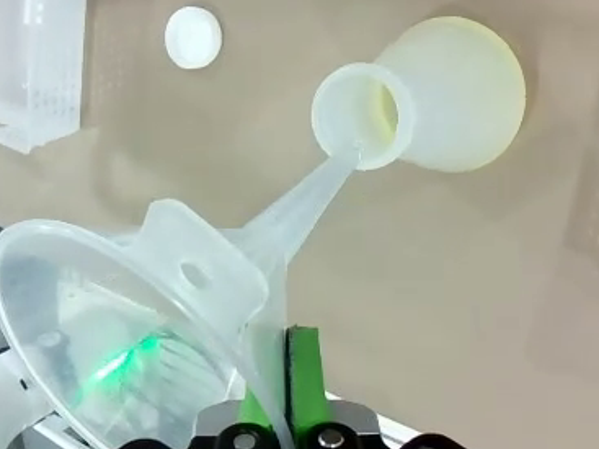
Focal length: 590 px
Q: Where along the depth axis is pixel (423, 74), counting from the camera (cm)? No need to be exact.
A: approximately 27 cm
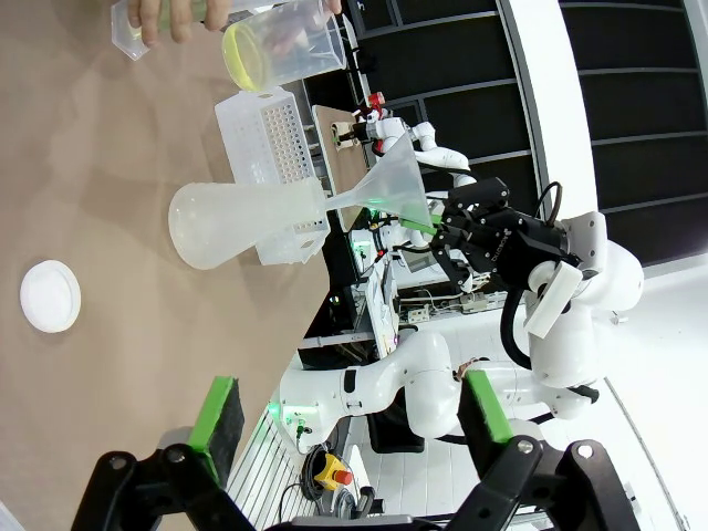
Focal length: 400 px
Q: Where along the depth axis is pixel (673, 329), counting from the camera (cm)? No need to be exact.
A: approximately 337 cm
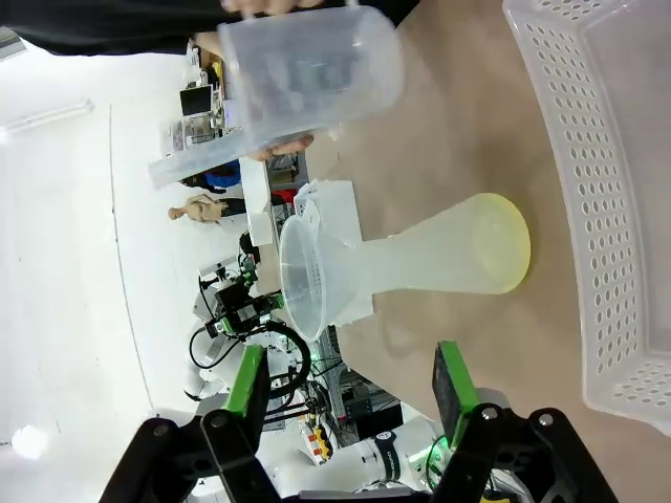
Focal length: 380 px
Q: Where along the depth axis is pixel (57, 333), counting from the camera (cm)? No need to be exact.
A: approximately 323 cm
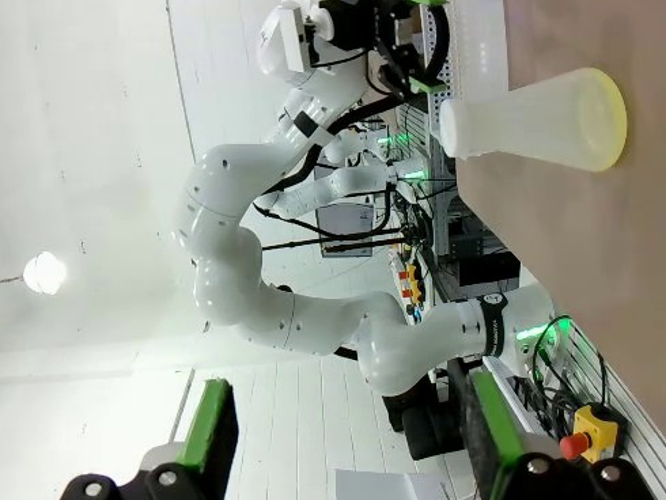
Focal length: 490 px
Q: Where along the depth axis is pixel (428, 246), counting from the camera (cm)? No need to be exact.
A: approximately 209 cm
